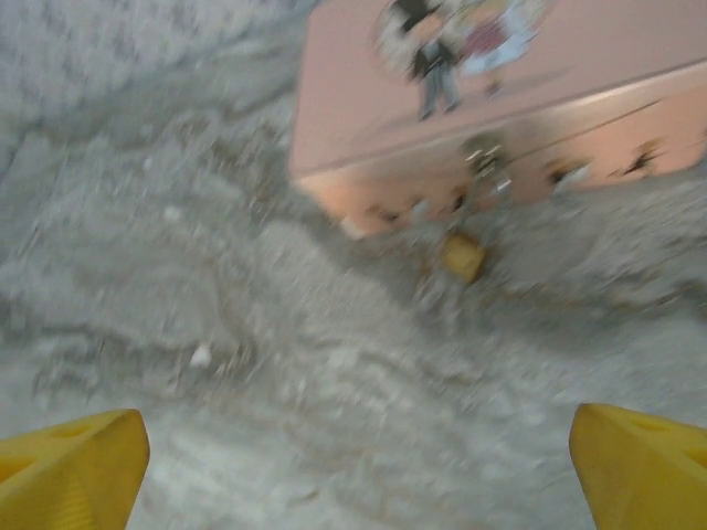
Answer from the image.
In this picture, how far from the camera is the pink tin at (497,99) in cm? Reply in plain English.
The pink tin at (497,99) has a depth from the camera of 22.9 cm.
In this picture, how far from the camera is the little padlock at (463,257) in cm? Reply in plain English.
The little padlock at (463,257) has a depth from the camera of 27.2 cm.
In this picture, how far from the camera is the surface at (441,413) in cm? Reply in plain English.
The surface at (441,413) has a depth from the camera of 25.8 cm.
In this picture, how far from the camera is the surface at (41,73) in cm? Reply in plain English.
The surface at (41,73) has a depth from the camera of 67.3 cm.
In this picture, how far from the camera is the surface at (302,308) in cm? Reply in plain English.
The surface at (302,308) has a depth from the camera of 33.5 cm.
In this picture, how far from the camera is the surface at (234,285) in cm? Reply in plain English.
The surface at (234,285) has a depth from the camera of 37.6 cm.
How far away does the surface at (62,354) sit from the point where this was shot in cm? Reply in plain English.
The camera sees the surface at (62,354) at a depth of 44.1 cm.
